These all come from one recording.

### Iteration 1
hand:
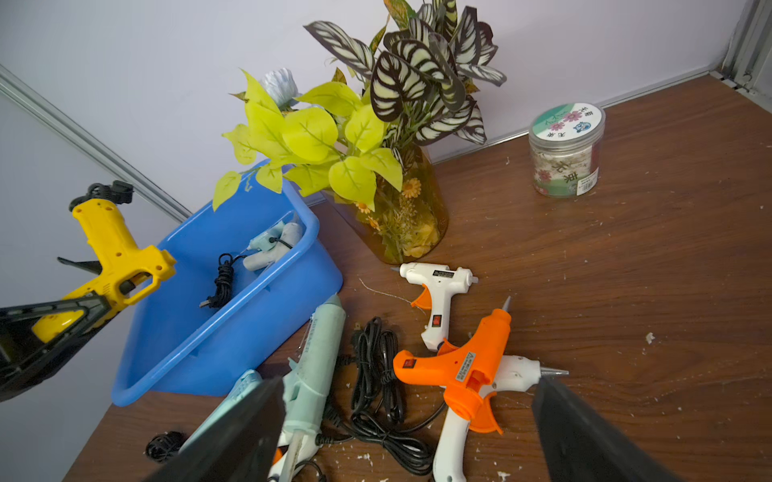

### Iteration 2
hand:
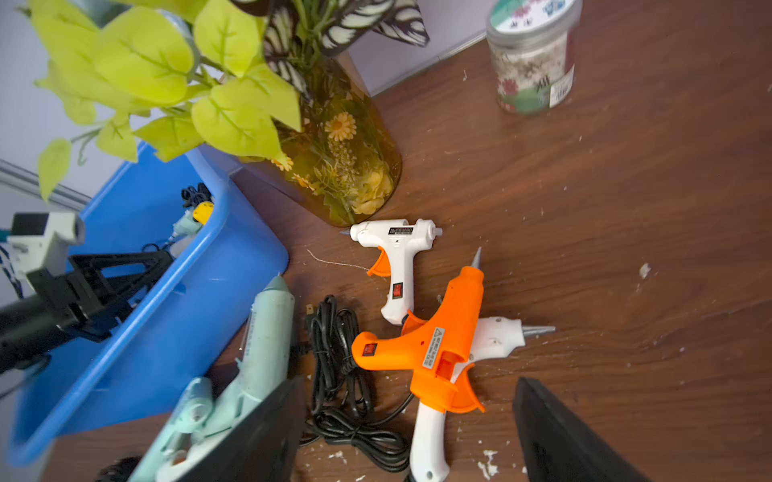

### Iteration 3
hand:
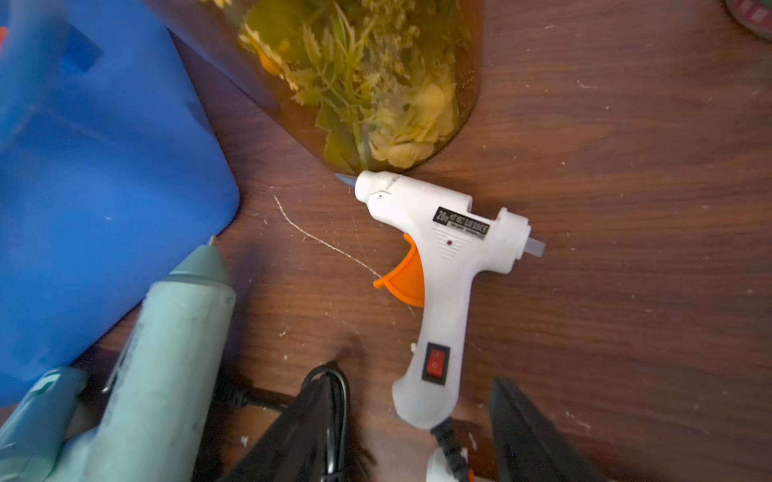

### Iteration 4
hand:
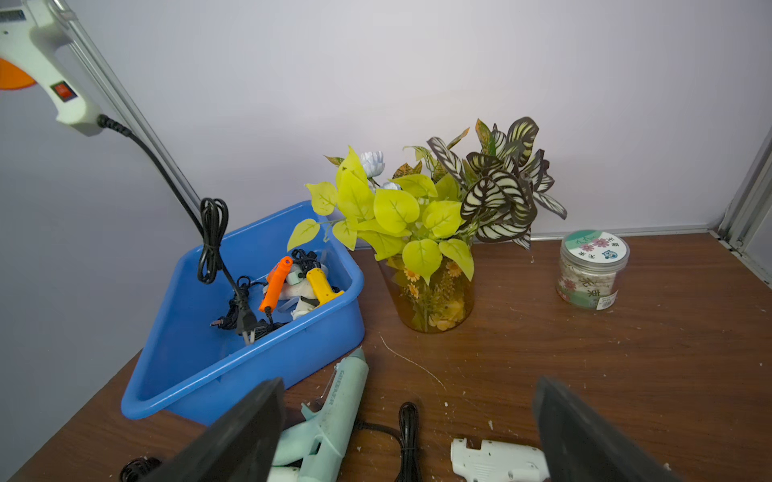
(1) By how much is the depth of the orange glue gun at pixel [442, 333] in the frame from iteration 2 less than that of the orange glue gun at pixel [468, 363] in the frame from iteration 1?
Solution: 48mm
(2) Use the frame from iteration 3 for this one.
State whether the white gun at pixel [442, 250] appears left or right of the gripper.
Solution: Right
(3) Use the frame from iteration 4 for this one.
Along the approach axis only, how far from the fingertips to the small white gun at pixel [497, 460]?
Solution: 100mm
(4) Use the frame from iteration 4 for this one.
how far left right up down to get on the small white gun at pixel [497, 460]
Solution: 98mm right, then 235mm down
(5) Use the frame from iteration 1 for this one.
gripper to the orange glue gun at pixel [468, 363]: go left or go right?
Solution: Right
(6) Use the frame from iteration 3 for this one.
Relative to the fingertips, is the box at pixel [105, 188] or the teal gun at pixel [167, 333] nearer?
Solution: The teal gun
